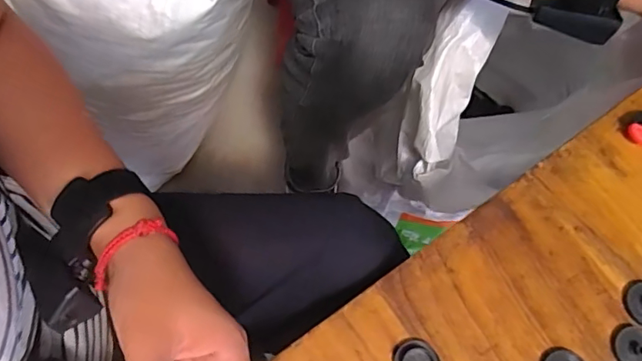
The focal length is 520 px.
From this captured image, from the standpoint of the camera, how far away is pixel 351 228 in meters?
0.457

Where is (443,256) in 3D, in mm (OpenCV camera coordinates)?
(95, 60, 427)

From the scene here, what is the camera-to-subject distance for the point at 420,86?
22.89 inches

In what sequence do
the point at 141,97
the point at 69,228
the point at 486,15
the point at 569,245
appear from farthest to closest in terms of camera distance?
the point at 141,97, the point at 486,15, the point at 569,245, the point at 69,228

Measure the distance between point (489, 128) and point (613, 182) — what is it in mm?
388

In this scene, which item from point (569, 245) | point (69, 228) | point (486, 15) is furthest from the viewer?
point (486, 15)

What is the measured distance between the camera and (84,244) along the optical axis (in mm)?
304

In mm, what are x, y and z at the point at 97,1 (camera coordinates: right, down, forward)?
(-257, -205, 576)

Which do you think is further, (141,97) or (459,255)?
(141,97)

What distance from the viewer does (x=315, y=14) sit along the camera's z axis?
19.00 inches

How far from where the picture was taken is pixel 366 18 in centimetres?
46.7

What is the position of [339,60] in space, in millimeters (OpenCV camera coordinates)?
(15, -108, 477)

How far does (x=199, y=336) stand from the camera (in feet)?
0.882

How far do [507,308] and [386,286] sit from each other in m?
0.092

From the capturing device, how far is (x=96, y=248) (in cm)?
30.6

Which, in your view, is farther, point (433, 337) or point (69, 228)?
point (433, 337)

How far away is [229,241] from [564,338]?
10.86 inches

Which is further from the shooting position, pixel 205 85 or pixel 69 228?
pixel 205 85

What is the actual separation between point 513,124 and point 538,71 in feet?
0.513

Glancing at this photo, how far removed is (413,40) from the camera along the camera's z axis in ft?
1.538

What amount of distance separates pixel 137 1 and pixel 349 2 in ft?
0.885

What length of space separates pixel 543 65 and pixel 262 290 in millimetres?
677

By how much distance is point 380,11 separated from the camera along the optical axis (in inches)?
18.32
